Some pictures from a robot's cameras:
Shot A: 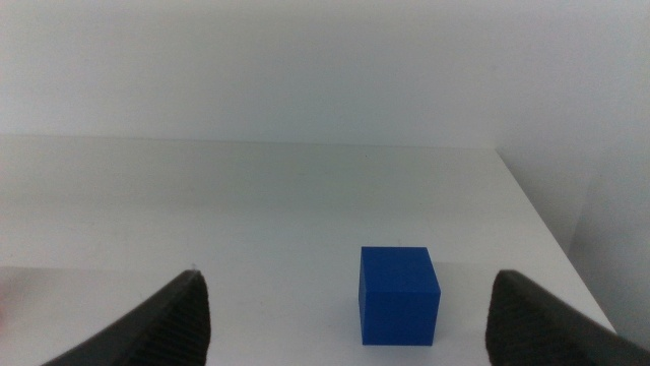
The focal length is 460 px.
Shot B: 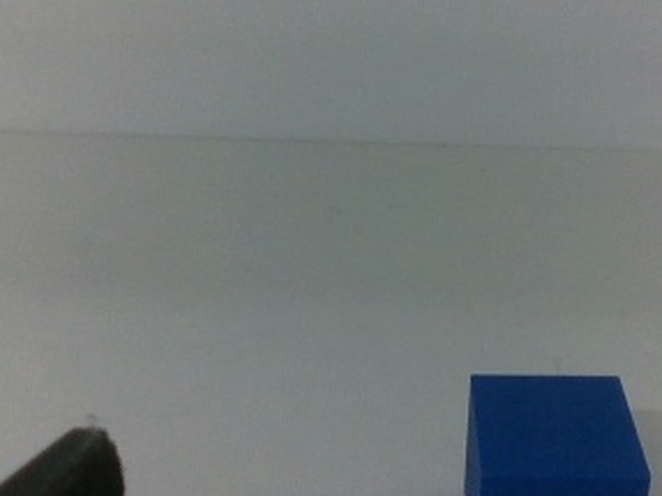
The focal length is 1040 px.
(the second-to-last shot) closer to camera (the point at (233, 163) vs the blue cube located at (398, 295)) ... blue cube located at (398, 295)
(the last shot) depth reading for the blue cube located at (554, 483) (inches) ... 11.9
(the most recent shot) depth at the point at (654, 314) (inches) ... 18.6
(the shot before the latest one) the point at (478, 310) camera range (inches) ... 14.2
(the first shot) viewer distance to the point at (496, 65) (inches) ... 23.1
